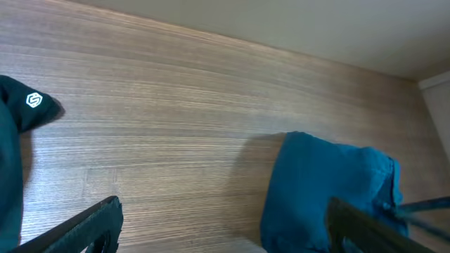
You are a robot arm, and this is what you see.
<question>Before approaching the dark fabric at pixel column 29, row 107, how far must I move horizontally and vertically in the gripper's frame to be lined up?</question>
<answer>25.5 cm to the left; 3.5 cm down</answer>
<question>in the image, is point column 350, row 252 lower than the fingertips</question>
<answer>yes</answer>
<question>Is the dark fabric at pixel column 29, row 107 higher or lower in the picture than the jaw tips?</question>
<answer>higher</answer>
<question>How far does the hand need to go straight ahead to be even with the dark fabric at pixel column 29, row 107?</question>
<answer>20.2 cm</answer>
